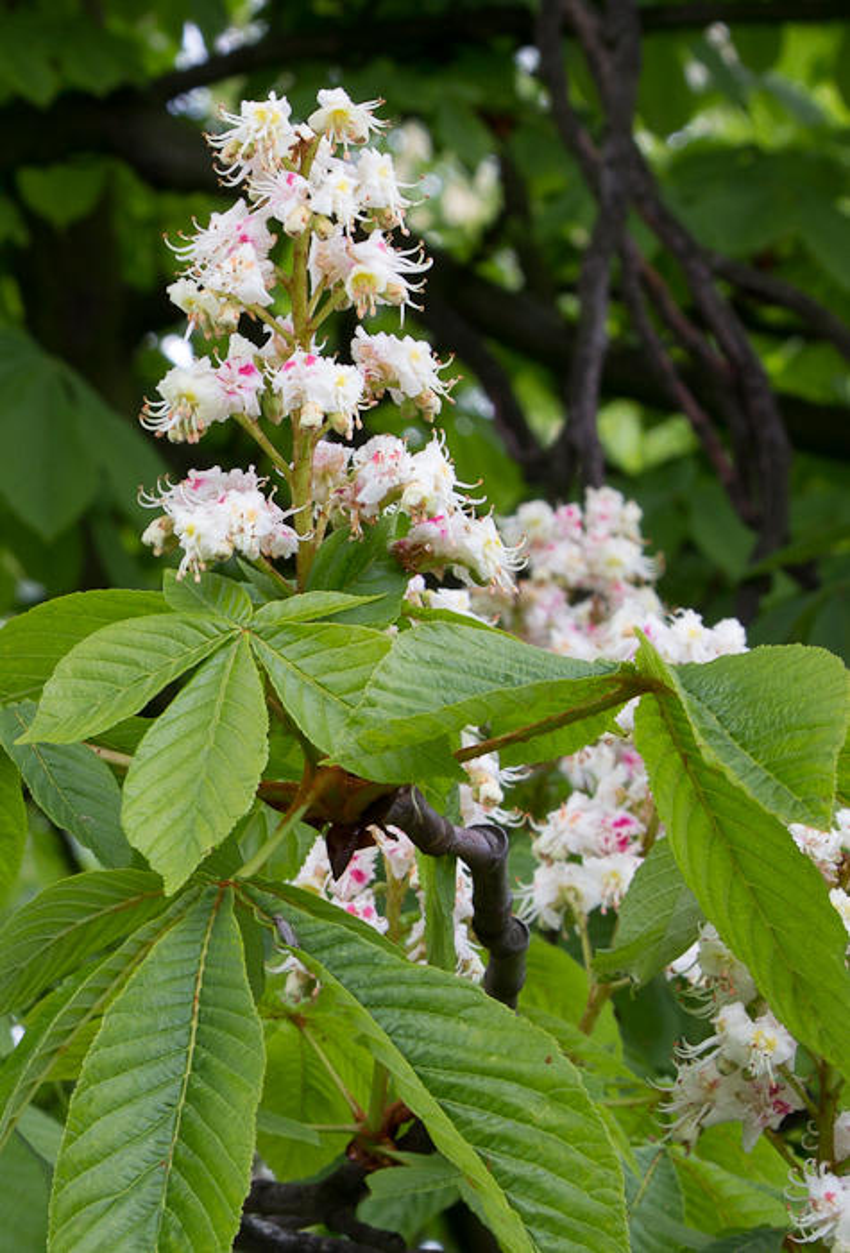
Ranking the flower cluster at (x=296, y=360) and the green leaflet at (x=475, y=697) by distance from the camera, which comes out farther?
A: the green leaflet
B: the flower cluster
Answer:
B: the flower cluster
How far is the spot at pixel (x=331, y=695) from me, looking through this camera?
A: 26 inches
B: 56 inches
C: 13 inches
D: 6 inches
Answer:
A: 26 inches
depth from camera for the white flower at (x=255, y=136)
A: 30 inches
B: 66 inches
C: 143 inches
Answer:
A: 30 inches
Is the gap between the camera and the leaf at (x=167, y=1101) smaller than 20 inches?
A: Yes
B: No
Answer:
B: No
the camera and the spot at pixel (x=433, y=539) more than 64 inches apart?
A: Yes
B: No
Answer:
B: No
Using depth, how far is the leaf at (x=167, y=1101) from the green leaflet at (x=475, y=697)?
A: 6 inches
B: 30 inches
C: 14 inches
D: 3 inches
Answer:
A: 6 inches
Distance of the spot at pixel (x=229, y=682) from the lens?
A: 120 inches
B: 27 inches
C: 44 inches
D: 73 inches
Answer:
B: 27 inches
depth from camera for the spot at pixel (x=235, y=650)
A: 27 inches
B: 136 inches
C: 46 inches
D: 79 inches
Answer:
A: 27 inches
